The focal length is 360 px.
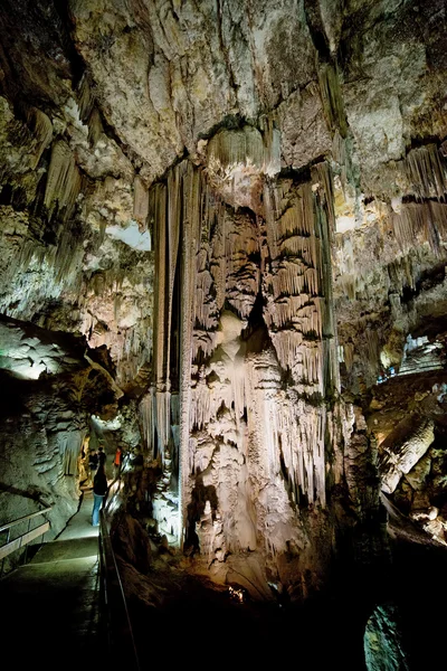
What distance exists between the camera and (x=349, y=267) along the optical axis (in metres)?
12.3

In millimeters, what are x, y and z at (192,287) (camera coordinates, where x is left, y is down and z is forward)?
(673, -1040, 7902)

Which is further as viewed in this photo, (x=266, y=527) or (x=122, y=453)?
(x=122, y=453)

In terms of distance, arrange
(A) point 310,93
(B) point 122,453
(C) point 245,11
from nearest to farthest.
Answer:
(C) point 245,11 < (A) point 310,93 < (B) point 122,453

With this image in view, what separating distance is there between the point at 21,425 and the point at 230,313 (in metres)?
4.82

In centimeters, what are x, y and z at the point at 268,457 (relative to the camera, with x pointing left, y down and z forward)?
(-87, 234, 691)

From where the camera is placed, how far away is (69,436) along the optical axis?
8078mm

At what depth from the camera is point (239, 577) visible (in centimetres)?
629

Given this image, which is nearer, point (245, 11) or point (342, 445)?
point (245, 11)

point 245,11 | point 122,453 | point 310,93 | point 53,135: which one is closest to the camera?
point 245,11

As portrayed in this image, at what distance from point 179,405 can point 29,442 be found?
3024mm

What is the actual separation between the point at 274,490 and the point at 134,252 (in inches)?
330

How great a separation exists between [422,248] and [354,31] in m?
7.69

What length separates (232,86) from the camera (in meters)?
6.58

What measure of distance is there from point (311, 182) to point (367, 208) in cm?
219

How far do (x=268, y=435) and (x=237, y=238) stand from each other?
448 cm

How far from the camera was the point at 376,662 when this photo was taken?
586 cm

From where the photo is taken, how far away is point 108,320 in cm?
1357

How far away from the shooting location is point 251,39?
231 inches

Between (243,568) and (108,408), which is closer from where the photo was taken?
(243,568)

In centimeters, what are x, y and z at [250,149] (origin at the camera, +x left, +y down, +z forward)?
(-54, -369, 716)

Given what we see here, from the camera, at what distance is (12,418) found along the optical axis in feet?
23.5

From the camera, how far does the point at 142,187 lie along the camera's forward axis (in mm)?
8828
